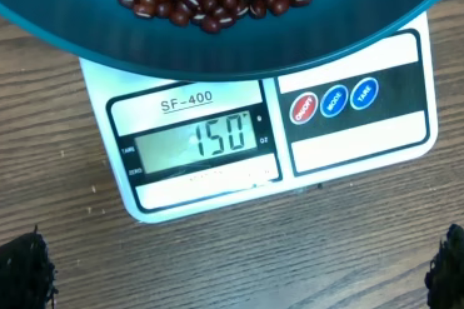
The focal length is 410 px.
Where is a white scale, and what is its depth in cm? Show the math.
Position in the image: (216, 144)
Edges: (104, 143), (433, 98)
Size in pixels = sqrt((433 - 104)^2 + (143 - 98)^2) = 332 px
True size: about 15.2 cm
Depth = focal length * true size / size in pixels = 410 * 15.2 / 332 = 18.8 cm
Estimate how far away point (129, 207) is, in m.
0.188
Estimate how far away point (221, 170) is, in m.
0.188
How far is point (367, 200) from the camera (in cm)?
21.2
